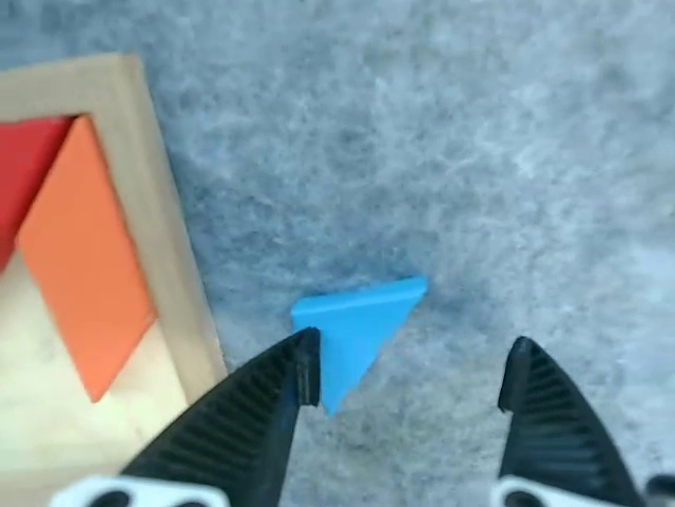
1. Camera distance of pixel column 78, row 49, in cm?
9.9 cm.
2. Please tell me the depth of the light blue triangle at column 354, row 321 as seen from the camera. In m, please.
0.111 m.
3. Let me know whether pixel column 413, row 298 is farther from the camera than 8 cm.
Yes.
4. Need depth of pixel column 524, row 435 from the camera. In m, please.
0.087 m.
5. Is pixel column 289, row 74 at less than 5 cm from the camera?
No.
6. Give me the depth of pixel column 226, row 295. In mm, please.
121 mm.
